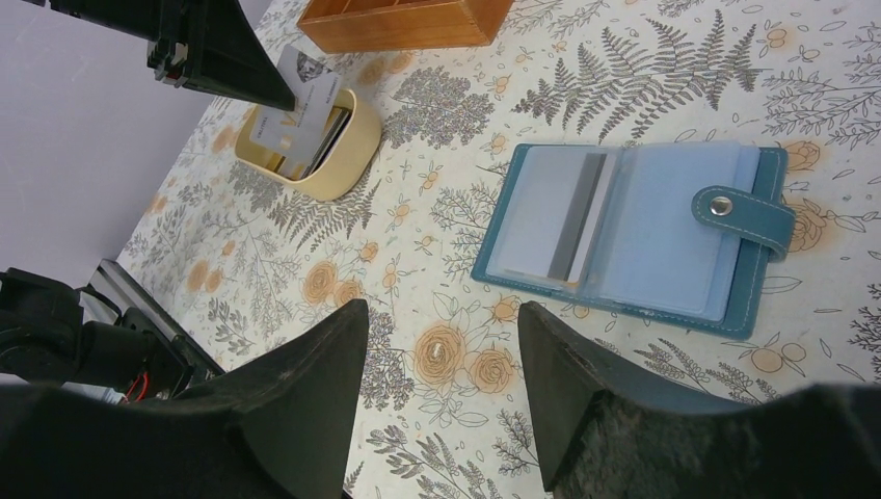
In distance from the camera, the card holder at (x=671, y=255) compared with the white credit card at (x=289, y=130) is closer.
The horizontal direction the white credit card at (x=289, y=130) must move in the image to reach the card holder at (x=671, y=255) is right.
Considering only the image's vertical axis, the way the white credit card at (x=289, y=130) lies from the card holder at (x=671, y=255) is up.
